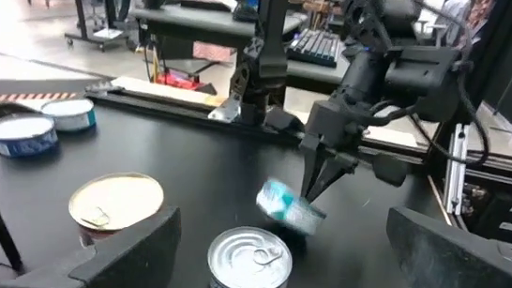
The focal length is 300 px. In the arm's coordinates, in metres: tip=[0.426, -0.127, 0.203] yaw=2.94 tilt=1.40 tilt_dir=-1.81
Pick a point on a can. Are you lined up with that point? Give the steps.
Can: pixel (248, 252)
Going straight down, the gripper lands: below the picture
Error right in the picture ~ 0.006 m
Error up in the picture ~ 0.144 m
Picture right, in the arm's axes = (cos(yaw), sin(yaw)) = (cos(2.94), sin(2.94)) = (-0.980, 0.200)
Picture up, in the arm's axes = (-sin(yaw), cos(yaw)) = (-0.200, -0.980)
Move = error right * picture right + error up * picture up = 0.006 * (-0.980, 0.200) + 0.144 * (-0.200, -0.980) = (-0.035, -0.140) m
Goal = tip + move = (0.426, -0.127) + (-0.035, -0.140) = (0.391, -0.267) m
Distance to move = sqrt((-0.035)**2 + (-0.140)**2) = 0.144 m
Lined up (within 0.02 m)? 0.144 >= 0.02, so no
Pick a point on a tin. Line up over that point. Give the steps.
Tin: pixel (288, 209)
Going straight down, the gripper lands: below the picture
Error right in the picture ~ 0.050 m
Error up in the picture ~ 0.203 m
Picture right, in the arm's axes = (cos(yaw), sin(yaw)) = (cos(2.94), sin(2.94)) = (-0.980, 0.200)
Picture up, in the arm's axes = (-sin(yaw), cos(yaw)) = (-0.200, -0.980)
Move = error right * picture right + error up * picture up = 0.050 * (-0.980, 0.200) + 0.203 * (-0.200, -0.980) = (-0.090, -0.189) m
Goal = tip + move = (0.426, -0.127) + (-0.090, -0.189) = (0.336, -0.316) m
Distance to move = sqrt((-0.090)**2 + (-0.189)**2) = 0.209 m
Lined up already (within 0.02 m)? 0.209 >= 0.02, so no
